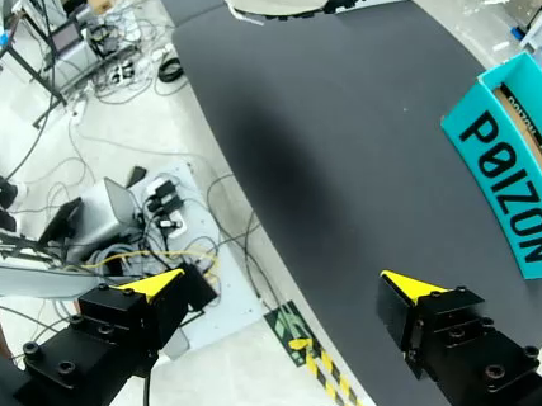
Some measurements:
Seen from the camera, of the point at (201, 85) and the point at (387, 232) the further one is the point at (201, 85).
The point at (461, 108) sits 377 millimeters from the camera.
The point at (461, 108) and the point at (206, 240) are 1000 millimeters apart.
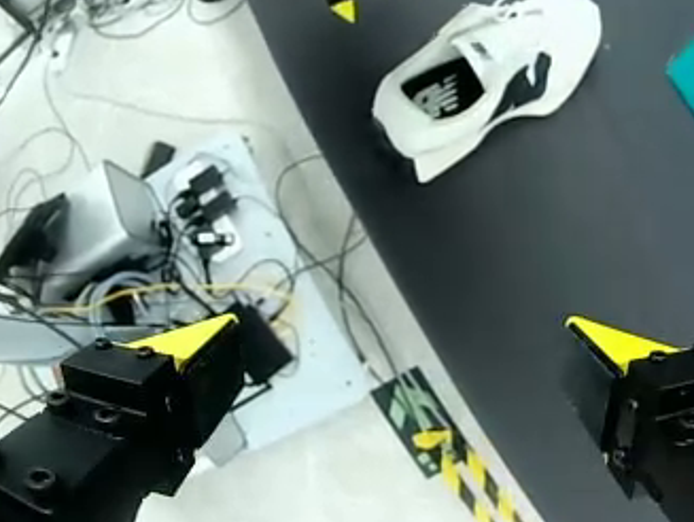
Seen from the camera, of the point at (625, 147) and the point at (406, 427) the further one is the point at (406, 427).
The point at (635, 298) sits 390 millimeters from the camera.
The point at (635, 298) and the point at (404, 406) are 851 millimeters apart.
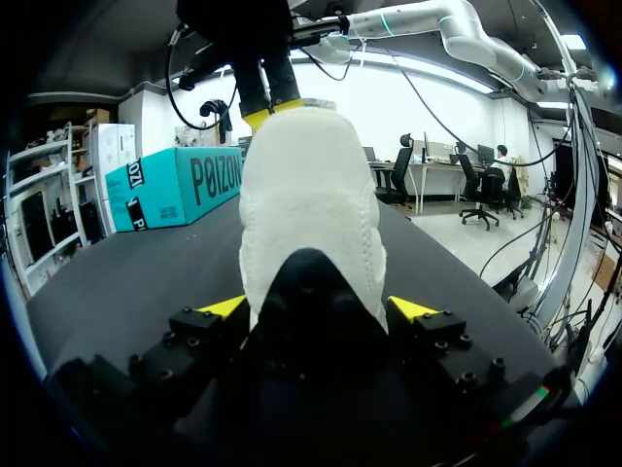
Seen from the camera, of the point at (156, 340) and the point at (181, 317) the further one is the point at (156, 340).
The point at (393, 117) sits 2773 millimeters from the camera.
The point at (181, 317) and the point at (170, 163) are 363 millimeters apart.
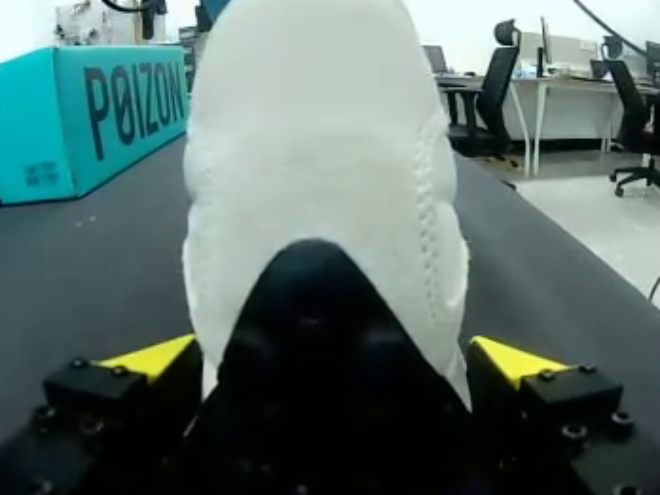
Seen from the camera, of the point at (594, 145) and the point at (492, 126) the further one is the point at (594, 145).
The point at (615, 184) sits 2394 millimeters from the camera.
The point at (562, 133) and the point at (86, 133) are 3698 millimeters apart.
